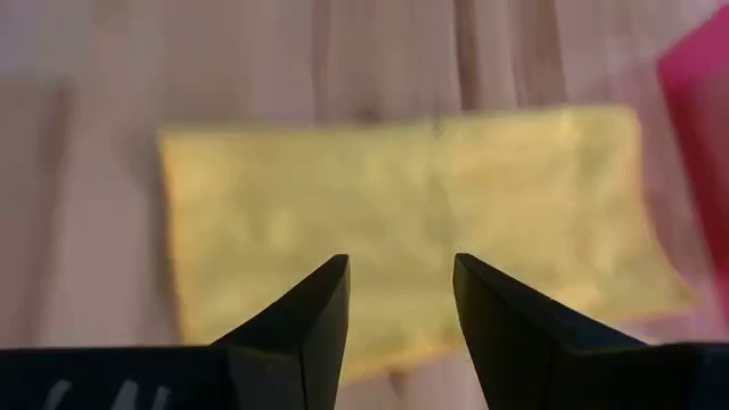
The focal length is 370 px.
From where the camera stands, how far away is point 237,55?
0.705 ft

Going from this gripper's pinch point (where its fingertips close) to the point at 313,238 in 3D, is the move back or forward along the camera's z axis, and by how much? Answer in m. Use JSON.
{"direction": "forward", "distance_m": 0.093}

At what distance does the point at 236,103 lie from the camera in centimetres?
20.9

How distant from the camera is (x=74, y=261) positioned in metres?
0.174

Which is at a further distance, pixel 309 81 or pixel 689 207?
pixel 689 207

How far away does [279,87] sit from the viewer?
21.8 cm

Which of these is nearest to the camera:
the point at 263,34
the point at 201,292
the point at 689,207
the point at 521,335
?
the point at 521,335

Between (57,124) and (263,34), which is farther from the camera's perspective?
(263,34)

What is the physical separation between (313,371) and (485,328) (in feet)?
0.132

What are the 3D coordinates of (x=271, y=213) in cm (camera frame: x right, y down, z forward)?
(-5.2, 0.4, 20.0)

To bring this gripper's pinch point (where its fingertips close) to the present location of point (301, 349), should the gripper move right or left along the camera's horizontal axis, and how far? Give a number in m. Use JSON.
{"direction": "left", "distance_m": 0.021}

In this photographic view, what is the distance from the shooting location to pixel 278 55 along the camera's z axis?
221 millimetres

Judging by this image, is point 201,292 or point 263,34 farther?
point 263,34

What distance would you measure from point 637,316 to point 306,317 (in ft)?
0.835

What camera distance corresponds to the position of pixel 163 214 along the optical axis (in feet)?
0.616

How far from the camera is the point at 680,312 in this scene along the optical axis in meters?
0.256

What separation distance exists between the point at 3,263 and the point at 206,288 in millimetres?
88

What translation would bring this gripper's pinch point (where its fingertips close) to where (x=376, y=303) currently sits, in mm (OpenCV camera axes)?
(-5, 35, 94)

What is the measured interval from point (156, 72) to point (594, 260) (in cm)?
28.7

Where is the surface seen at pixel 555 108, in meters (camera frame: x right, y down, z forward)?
(0.137, -0.071, 0.267)

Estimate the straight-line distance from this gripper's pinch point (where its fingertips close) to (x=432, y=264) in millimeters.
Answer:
112

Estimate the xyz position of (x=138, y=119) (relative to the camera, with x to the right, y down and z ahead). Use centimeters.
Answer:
(-12.1, -4.7, 19.4)

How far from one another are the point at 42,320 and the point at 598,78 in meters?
0.379

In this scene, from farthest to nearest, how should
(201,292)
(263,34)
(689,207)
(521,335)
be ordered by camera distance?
(689,207) > (263,34) > (201,292) > (521,335)

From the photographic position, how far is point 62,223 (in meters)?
0.176

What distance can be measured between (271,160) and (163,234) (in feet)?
0.221

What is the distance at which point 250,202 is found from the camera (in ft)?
0.654
